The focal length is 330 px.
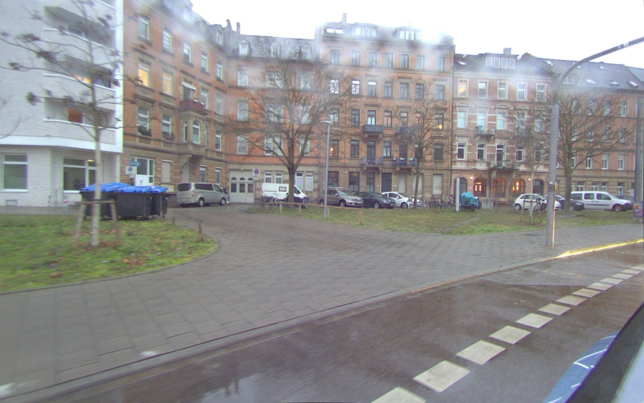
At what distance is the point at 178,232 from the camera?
1063 cm

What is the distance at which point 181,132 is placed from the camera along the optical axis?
30.4 metres

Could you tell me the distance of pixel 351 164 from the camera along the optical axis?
126 ft

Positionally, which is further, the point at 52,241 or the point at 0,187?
the point at 0,187

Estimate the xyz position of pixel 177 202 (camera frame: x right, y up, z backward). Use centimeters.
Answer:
(-1131, -37, -2695)

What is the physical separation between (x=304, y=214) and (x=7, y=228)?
39.4ft

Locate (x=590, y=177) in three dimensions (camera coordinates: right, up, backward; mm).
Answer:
(34485, 2501, -42155)

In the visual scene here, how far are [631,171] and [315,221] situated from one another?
49600mm

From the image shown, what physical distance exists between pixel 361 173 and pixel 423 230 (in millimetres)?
26808

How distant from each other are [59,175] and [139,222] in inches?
555

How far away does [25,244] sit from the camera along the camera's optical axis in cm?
779

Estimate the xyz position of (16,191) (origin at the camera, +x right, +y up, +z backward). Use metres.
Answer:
(-19.50, 0.35, -21.54)

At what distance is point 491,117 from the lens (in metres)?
40.5

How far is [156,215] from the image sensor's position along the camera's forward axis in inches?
600

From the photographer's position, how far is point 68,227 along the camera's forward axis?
1134cm

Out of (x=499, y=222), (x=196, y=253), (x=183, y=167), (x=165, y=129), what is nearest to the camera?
(x=196, y=253)

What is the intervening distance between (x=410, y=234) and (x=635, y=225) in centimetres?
1370

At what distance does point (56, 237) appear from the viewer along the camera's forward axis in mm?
8835

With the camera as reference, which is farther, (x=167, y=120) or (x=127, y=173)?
(x=167, y=120)

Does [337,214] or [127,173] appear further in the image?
[127,173]

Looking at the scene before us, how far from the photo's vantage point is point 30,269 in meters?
5.85

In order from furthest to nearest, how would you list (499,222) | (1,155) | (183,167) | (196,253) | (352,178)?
(352,178)
(183,167)
(1,155)
(499,222)
(196,253)

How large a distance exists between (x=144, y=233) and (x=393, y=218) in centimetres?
1153
